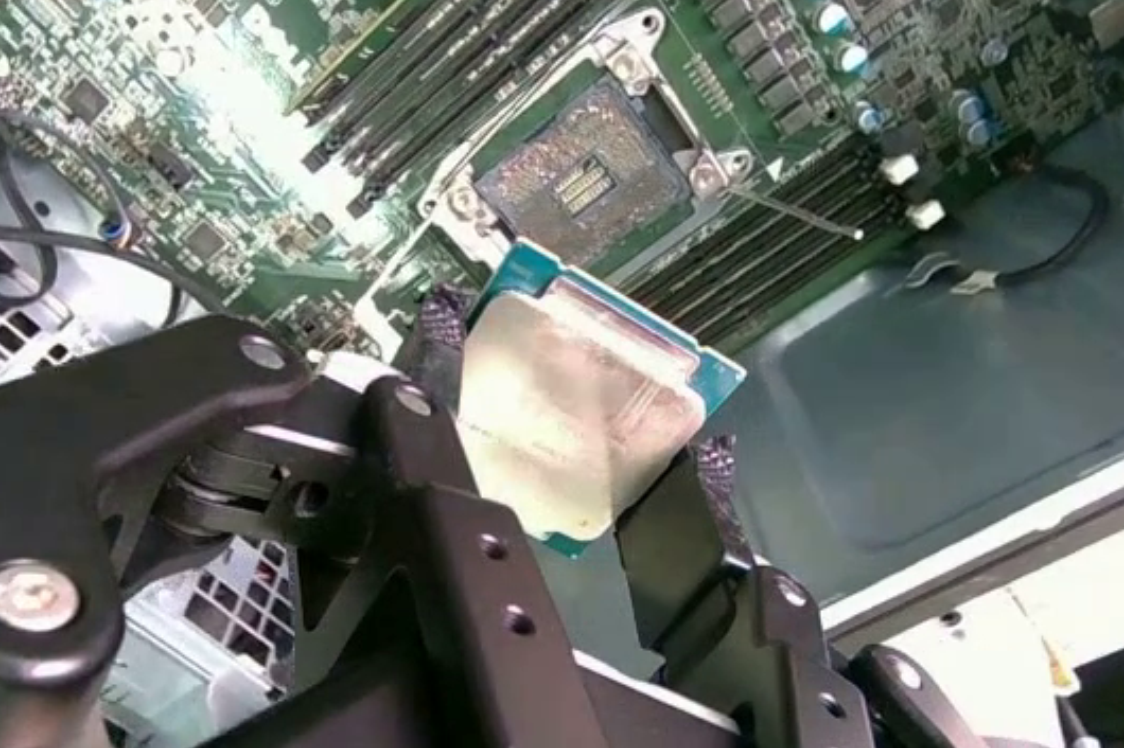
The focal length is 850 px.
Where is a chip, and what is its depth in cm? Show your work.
Position in the image: (594, 174)
Edge pixels: (520, 235), (652, 131)
Size in the image = √((652 − 520)² + (235 − 131)²) = 168 px
True size ≈ 5.7 cm
Depth = focal length × true size / size in the image = 850 × 5.7 / 168 = 28.8 cm
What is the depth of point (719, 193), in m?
0.294
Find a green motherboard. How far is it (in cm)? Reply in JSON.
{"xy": [336, 143], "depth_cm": 28.2}
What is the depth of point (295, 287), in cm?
32.2
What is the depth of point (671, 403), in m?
0.141
